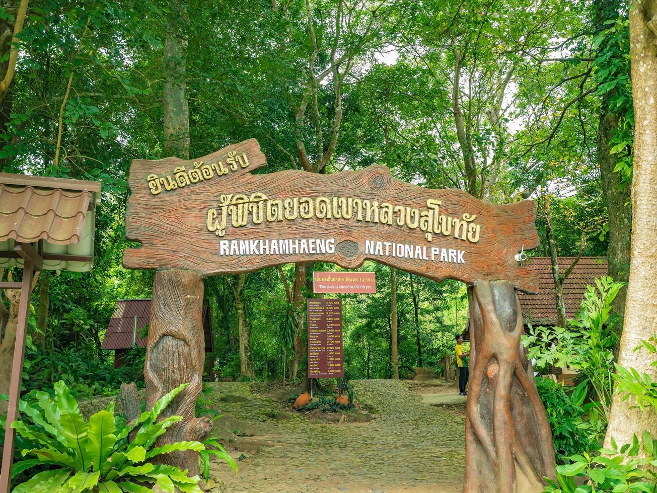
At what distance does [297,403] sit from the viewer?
11938 mm

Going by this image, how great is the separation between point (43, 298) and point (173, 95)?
13.8ft

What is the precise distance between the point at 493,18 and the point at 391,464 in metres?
8.25

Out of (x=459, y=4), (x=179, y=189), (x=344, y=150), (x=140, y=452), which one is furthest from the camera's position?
(x=344, y=150)

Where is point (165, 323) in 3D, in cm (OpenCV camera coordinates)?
(-153, 73, 488)

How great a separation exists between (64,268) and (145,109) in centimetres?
524

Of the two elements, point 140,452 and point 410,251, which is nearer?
point 140,452

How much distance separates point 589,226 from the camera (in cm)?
1536

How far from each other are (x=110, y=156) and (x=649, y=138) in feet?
27.4

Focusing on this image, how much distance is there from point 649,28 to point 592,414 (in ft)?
12.4

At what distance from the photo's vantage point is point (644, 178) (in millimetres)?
4488

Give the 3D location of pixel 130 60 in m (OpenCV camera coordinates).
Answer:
(-3.91, -3.68, 10.22)

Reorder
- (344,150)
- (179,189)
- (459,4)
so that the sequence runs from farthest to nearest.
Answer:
1. (344,150)
2. (459,4)
3. (179,189)

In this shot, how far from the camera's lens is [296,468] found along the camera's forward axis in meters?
7.27

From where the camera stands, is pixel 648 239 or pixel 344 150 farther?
pixel 344 150

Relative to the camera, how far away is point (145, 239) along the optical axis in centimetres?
494

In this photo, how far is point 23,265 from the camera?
3934 millimetres

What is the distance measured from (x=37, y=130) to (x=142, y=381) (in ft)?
14.2

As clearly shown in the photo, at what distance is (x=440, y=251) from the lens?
549cm

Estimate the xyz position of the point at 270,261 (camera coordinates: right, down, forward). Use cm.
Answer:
(-57, 15, 509)

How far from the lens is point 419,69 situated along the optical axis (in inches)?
528

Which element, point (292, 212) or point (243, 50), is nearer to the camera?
point (292, 212)

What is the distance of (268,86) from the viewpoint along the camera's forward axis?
461 inches
